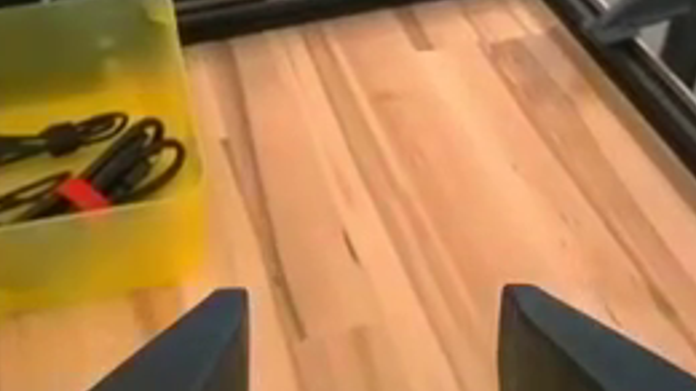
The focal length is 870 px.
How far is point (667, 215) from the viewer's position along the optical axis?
1.577ft

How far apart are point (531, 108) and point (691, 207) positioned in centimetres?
11.2

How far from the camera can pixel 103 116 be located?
0.513 metres

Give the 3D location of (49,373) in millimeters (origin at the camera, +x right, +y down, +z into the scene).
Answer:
(-141, 84, 404)

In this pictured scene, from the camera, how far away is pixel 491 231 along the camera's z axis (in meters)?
0.471

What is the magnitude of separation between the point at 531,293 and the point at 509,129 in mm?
433

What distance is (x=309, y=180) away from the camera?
1.627ft

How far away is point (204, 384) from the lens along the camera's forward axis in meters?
0.076

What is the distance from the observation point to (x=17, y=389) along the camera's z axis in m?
0.398

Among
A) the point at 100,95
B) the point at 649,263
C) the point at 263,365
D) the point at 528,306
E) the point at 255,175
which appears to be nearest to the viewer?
the point at 528,306

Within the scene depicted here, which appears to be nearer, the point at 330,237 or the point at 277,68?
the point at 330,237

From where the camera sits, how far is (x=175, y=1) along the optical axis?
612 millimetres

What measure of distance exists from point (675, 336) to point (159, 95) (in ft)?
1.044

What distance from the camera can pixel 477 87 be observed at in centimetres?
55.8

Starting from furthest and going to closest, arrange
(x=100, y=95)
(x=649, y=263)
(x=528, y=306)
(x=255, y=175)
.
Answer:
(x=100, y=95)
(x=255, y=175)
(x=649, y=263)
(x=528, y=306)

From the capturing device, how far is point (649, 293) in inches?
17.49

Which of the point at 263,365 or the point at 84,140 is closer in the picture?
the point at 263,365

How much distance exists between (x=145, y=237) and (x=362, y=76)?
21.1 cm

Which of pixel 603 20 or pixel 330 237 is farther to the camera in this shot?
pixel 603 20

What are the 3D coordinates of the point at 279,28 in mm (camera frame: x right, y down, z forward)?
(-48, -116, 601)

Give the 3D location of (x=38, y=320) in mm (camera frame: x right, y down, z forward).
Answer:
(-154, 62, 425)

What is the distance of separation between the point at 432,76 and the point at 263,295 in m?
0.203

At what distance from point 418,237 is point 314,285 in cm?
6.4
